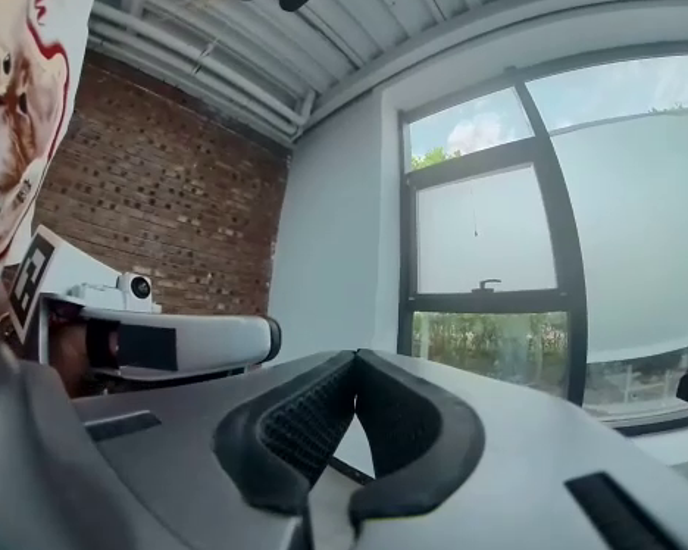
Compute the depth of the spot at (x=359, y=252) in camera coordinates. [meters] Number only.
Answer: 1.27
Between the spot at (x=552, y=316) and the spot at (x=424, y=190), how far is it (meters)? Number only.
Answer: 1.07
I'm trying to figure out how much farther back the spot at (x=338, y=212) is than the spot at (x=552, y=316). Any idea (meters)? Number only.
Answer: 0.61
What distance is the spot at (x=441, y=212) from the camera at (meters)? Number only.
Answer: 1.27
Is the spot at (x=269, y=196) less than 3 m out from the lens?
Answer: Yes.
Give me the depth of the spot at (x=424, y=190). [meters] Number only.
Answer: 1.36
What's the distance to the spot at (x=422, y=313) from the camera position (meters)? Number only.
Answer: 1.33
